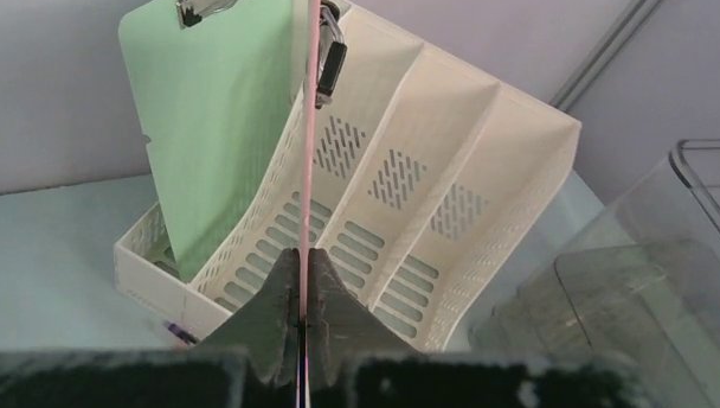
Tell me the distance between the camera and the spot at (1, 228). (in centimeters) Return JSON.
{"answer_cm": 51.8}
How far is the spot at (304, 6) from me, looking through this camera? (in centimeters) Return JSON.
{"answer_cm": 51.4}
How far is the spot at (525, 112) from me, looking through this camera? (in centimeters) Return JSON.
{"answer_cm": 50.0}
What distance is the spot at (180, 17) from the camera at? (in centimeters) Return JSON.
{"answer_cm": 38.0}
Compute the depth of the spot at (687, 406) in camera coordinates. (in centimeters) Return JSON.
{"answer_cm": 41.9}
For this image, determine the depth of the spot at (72, 221). (in centimeters) Return JSON.
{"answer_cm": 55.1}
Report the point-to-point distance between the spot at (507, 103) and the spot at (687, 406). (in centimeters) Return JSON.
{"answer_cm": 28.8}
